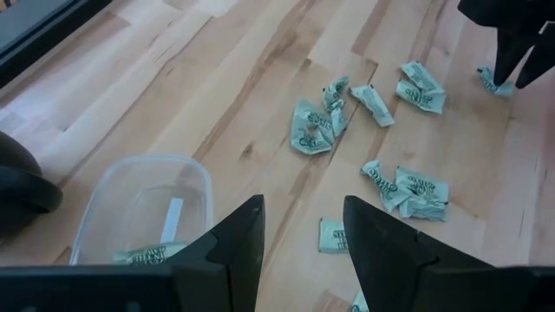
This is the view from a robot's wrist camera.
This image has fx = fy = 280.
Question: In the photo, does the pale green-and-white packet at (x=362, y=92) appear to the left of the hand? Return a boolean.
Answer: false

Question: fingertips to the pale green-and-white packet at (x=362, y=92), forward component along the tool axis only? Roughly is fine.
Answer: 25 centimetres from the fingertips.

